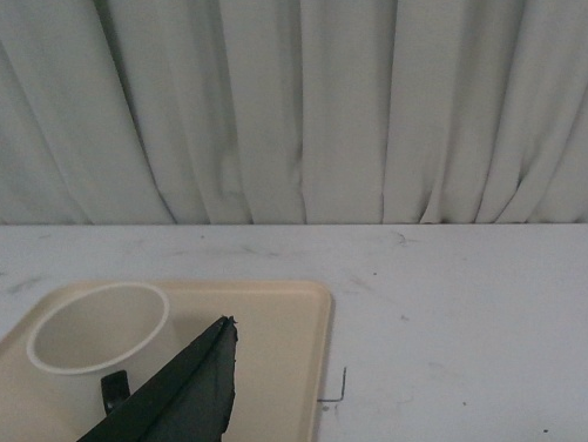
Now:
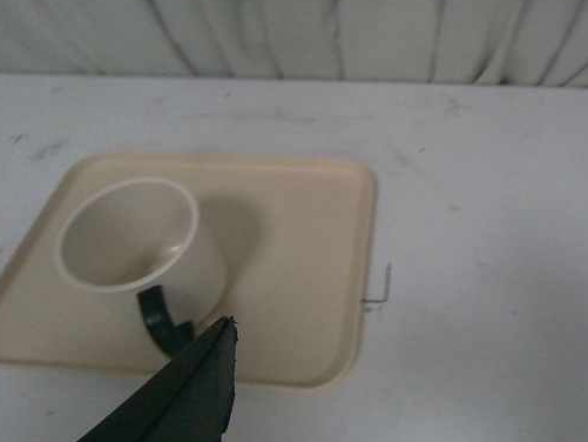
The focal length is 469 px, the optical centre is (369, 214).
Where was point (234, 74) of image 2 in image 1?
[209, 221]
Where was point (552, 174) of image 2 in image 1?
[489, 288]
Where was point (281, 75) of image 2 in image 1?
[251, 222]
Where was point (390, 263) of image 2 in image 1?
[346, 366]
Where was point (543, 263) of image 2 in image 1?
[488, 360]
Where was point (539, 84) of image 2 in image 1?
[473, 222]
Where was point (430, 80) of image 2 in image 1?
[381, 221]
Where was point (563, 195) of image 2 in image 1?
[501, 304]
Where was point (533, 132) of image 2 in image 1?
[471, 257]
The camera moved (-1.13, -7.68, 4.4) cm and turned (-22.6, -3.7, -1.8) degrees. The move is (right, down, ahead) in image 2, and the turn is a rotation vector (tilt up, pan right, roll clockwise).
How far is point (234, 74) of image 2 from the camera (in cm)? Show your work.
Same point in image 1: (209, 221)
Lens distortion: small
Corrected for the turn = (209, 221) rotated by (22.6, 3.7, 1.8) degrees = (234, 24)
Disparity in y = 24 - 74 = -50 px
Pixels from centre = 24 - 214 = -190 px
Depth = (focal length × move down - pixels from centre × move ahead) / disparity = (469 × (-7.68) - (-190) × 4.4) / (-50) = (-3601.92 - (-836)) / (-50) = -2765.92 / (-50) = 55.3 cm
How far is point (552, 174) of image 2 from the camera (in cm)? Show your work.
Same point in image 1: (489, 288)
Lens distortion: small
Corrected for the turn = (489, 288) rotated by (22.6, 3.7, 1.8) degrees = (525, 104)
Disparity in y = 104 - 174 = -70 px
Pixels from centre = 104 - 214 = -110 px
Depth = (focal length × move down - pixels from centre × move ahead) / disparity = (469 × (-7.68) - (-110) × 4.4) / (-70) = (-3601.92 - (-484)) / (-70) = -3117.92 / (-70) = 44.5 cm
